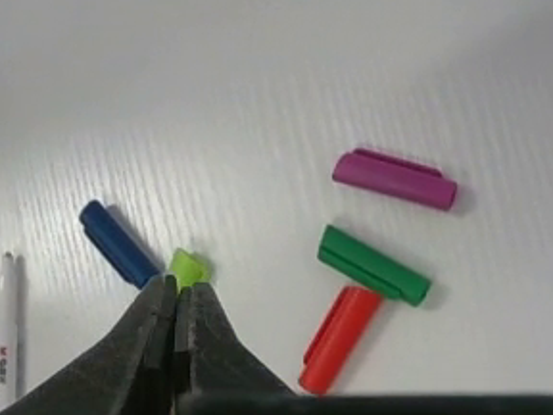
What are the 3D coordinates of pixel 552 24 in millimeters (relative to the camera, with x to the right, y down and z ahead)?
(93, -62, 264)

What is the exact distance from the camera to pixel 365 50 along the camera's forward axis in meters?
0.283

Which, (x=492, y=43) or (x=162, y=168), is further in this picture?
(x=162, y=168)

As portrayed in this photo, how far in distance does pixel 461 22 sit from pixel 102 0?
151 millimetres

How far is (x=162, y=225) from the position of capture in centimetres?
29.9

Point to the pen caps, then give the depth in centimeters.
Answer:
(373, 264), 26.2 centimeters

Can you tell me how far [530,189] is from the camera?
10.20 inches

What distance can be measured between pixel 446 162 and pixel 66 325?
16.4cm

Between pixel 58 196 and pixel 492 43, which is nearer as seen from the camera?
pixel 492 43

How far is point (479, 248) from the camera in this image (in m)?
0.261

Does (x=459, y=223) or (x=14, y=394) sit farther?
(x=14, y=394)

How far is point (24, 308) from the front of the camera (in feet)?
1.031

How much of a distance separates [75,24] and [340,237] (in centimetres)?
15.5

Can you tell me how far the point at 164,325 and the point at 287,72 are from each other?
0.191m

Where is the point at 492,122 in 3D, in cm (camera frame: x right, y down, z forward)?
(7.3, -2.9, 26.6)

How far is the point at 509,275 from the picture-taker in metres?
0.257

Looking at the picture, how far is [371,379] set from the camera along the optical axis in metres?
0.266

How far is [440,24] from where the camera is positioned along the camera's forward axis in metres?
0.276
